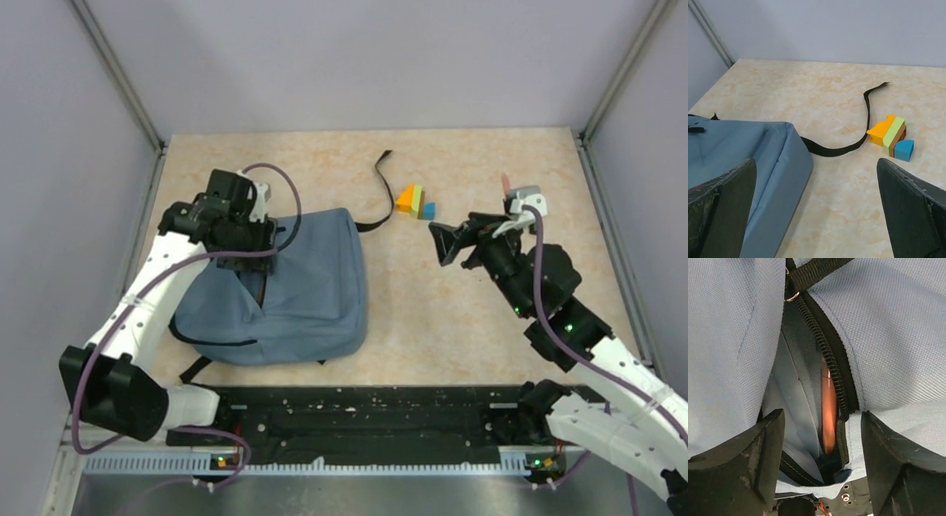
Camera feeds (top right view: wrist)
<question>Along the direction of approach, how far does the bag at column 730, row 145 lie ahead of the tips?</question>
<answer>14.7 centimetres</answer>
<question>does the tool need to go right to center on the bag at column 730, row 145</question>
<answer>no</answer>
